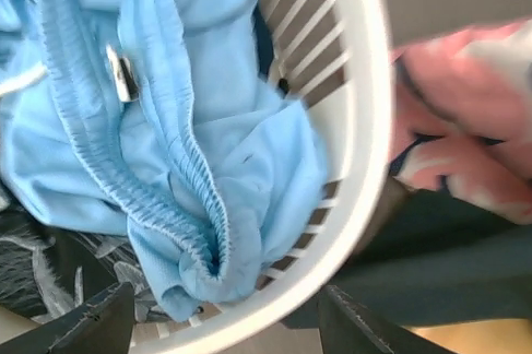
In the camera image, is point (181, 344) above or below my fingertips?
below
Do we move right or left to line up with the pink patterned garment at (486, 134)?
right
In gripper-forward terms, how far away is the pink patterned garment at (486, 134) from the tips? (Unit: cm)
roughly 18.8 cm
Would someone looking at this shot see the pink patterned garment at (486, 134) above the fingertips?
yes
